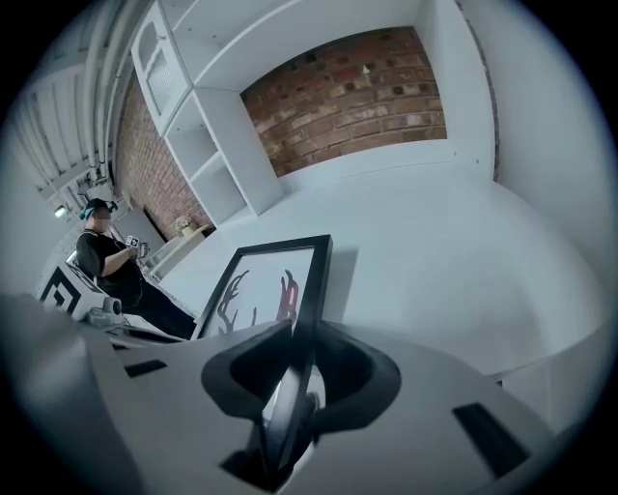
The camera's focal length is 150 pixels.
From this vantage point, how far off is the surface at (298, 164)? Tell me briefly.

Depth: 635 millimetres.

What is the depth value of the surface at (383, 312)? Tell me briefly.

Around 114 millimetres.

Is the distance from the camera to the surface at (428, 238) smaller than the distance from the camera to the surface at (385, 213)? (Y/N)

Y

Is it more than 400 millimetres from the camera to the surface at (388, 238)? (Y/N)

N

